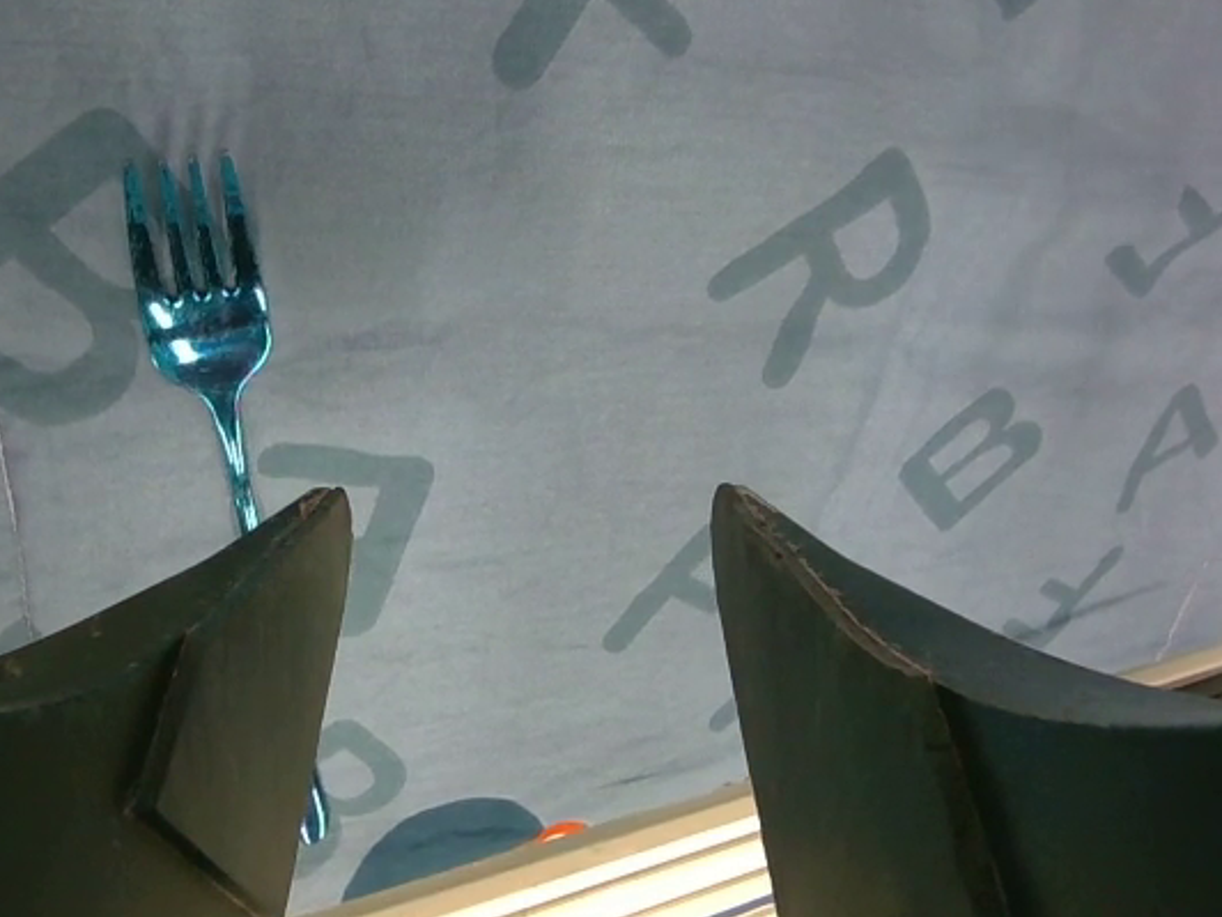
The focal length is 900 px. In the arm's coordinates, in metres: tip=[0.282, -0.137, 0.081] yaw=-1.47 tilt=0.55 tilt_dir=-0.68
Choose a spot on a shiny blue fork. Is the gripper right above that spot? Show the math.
Shiny blue fork: pixel (200, 290)
Going straight down, the gripper lands at: (417, 359)
Offset right in the image ≈ -0.043 m
Offset up in the image ≈ 0.024 m
Image right, in the arm's axes = (cos(yaw), sin(yaw)) = (cos(-1.47), sin(-1.47)) = (0.101, -0.995)
Image up, in the arm's axes = (-sin(yaw), cos(yaw)) = (0.995, 0.101)
Move = offset right * image right + offset up * image up = -0.043 * (0.101, -0.995) + 0.024 * (0.995, 0.101) = (0.020, 0.045) m
Goal = tip + move = (0.282, -0.137) + (0.020, 0.045) = (0.302, -0.092) m
Length of the move = sqrt(0.020^2 + 0.045^2) = 0.049 m
Lined up (within 0.02 m)? 0.049 >= 0.02, so no
